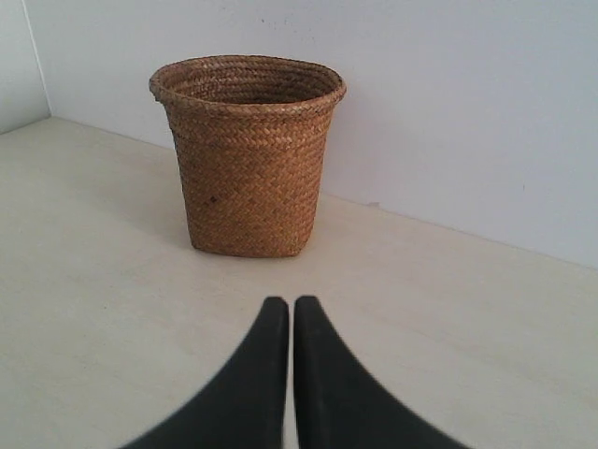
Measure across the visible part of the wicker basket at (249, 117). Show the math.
Real span ≈ 30.9 cm
Edges: (242, 255), (248, 56)
Span in the image = sqrt((248 - 242)^2 + (255 - 56)^2) = 199 px
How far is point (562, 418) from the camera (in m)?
0.458
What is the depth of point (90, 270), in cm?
63.6
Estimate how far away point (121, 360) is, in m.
0.506
